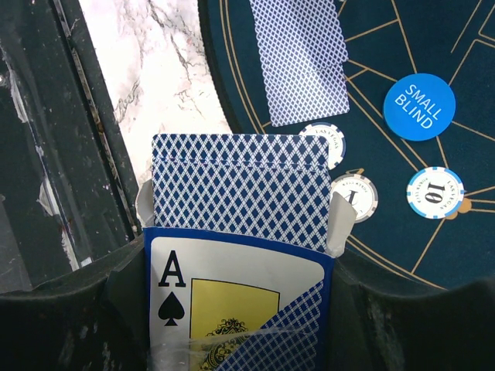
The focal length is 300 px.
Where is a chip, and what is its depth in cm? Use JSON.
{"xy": [435, 189], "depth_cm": 23.1}
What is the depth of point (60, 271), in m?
0.304
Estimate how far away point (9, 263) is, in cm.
31.6
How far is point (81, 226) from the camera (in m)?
0.300
